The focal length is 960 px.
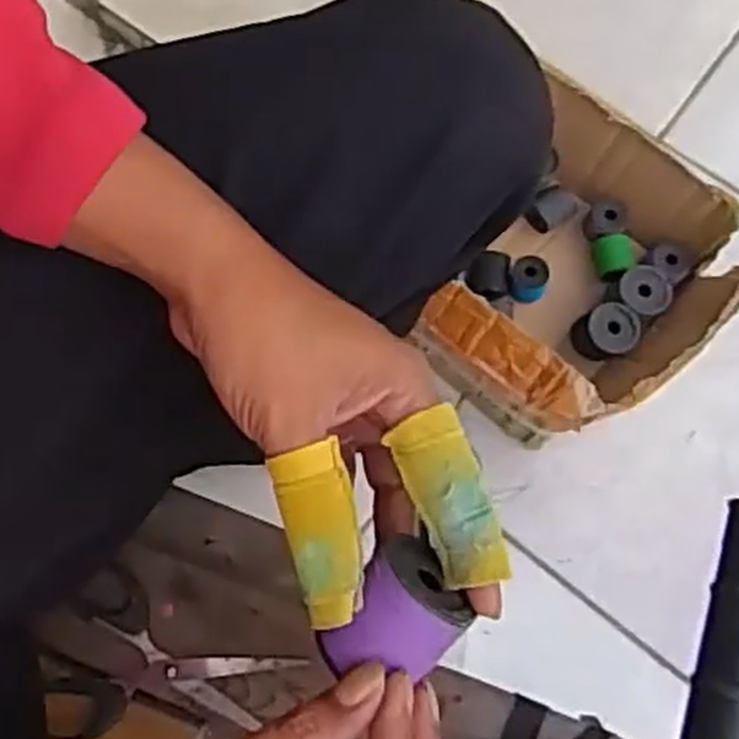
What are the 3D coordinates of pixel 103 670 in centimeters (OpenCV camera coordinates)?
(-14.1, 15.5, 51.6)

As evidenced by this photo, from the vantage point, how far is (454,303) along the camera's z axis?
0.773m

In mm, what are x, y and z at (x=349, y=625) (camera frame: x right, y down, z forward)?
(-9, 95, 380)

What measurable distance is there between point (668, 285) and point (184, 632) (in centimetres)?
53.9

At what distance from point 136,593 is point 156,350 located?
0.515ft

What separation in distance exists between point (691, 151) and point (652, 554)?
0.386 m

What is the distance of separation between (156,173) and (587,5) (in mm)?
740

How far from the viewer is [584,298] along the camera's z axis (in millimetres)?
912

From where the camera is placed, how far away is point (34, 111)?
374mm

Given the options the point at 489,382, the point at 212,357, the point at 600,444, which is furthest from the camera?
the point at 600,444

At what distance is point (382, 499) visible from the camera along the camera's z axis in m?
0.441

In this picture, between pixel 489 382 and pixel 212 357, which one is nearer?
pixel 212 357

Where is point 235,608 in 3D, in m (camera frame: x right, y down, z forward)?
(-0.073, 0.123, 0.520)

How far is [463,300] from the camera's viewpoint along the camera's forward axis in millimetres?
770

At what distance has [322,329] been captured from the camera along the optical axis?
15.20 inches

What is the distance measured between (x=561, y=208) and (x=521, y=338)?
0.647ft

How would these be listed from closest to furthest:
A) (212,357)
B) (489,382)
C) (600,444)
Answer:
1. (212,357)
2. (489,382)
3. (600,444)

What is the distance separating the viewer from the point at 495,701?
50.1 centimetres

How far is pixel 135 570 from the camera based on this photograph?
20.73 inches

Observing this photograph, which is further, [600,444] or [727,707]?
[600,444]

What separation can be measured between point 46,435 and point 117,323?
5.8cm

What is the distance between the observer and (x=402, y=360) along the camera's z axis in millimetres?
398

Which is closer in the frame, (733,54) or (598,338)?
(598,338)
